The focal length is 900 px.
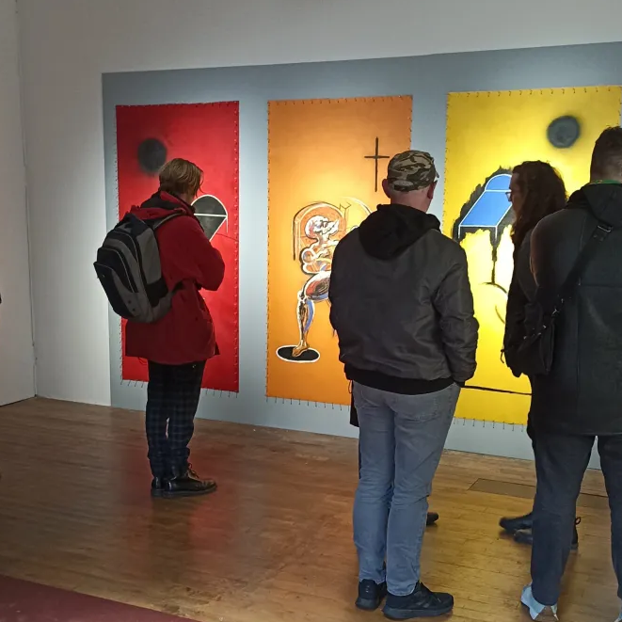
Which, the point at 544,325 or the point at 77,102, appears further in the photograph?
the point at 77,102

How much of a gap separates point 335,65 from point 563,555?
3261 millimetres

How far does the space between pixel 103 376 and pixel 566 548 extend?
3.97m

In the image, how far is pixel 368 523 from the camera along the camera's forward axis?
3121 millimetres

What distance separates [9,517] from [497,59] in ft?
11.1

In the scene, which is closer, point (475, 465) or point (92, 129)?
point (475, 465)

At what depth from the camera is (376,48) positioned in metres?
5.19

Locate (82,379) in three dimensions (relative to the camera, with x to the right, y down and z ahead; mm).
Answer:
(-1622, 487, 6328)

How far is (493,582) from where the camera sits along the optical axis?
3.41m

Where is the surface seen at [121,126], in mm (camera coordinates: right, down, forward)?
(-1240, -1204, 5962)

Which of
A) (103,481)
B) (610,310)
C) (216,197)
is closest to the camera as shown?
(610,310)

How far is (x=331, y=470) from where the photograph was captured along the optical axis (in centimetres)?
484

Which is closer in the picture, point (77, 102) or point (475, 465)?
point (475, 465)

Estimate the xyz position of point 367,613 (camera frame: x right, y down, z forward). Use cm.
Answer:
(20, 107, 314)

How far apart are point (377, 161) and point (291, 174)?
56 cm

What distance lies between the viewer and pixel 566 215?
2.83m

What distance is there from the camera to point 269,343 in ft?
18.5

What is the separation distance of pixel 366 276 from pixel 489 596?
1.31 m

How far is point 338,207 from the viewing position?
17.6ft

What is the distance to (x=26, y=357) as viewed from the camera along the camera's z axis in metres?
6.43

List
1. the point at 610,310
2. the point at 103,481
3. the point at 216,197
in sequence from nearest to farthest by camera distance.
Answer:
the point at 610,310, the point at 103,481, the point at 216,197

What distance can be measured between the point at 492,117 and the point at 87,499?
2899mm

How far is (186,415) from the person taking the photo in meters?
4.31
